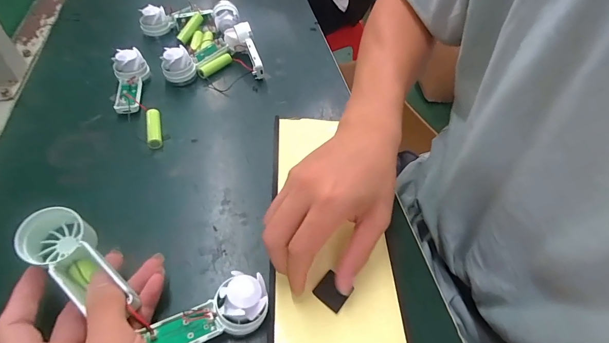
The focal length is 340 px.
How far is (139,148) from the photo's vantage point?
0.366 meters

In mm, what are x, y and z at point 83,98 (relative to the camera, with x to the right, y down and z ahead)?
(-267, -88, 414)

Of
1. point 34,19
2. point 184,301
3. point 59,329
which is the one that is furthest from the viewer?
point 34,19

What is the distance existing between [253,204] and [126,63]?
24.0 centimetres

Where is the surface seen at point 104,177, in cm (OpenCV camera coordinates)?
(-19.7, 0.6, 33.7)

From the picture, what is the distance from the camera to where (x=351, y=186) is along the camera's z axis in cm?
24.9

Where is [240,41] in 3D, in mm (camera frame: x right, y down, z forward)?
(-86, -174, 463)

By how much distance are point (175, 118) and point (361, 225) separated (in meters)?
0.254

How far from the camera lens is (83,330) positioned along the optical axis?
0.232 meters

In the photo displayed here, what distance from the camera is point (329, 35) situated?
42.23 inches

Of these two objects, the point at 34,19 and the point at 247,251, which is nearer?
the point at 247,251

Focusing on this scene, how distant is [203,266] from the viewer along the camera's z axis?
0.965 ft

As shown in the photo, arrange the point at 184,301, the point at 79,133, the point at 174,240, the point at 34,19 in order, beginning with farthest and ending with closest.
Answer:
the point at 34,19, the point at 79,133, the point at 174,240, the point at 184,301

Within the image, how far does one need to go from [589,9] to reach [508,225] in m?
0.161

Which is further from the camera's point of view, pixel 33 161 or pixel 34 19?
pixel 34 19

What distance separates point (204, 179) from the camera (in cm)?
34.8

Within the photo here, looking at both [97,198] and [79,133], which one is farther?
[79,133]

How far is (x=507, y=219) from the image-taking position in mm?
279

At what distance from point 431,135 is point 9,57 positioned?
2.818ft

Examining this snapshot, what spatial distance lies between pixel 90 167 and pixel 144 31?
9.53 inches

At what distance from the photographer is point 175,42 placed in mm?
496

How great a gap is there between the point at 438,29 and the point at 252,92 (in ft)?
0.753

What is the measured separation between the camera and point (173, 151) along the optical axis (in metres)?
0.370
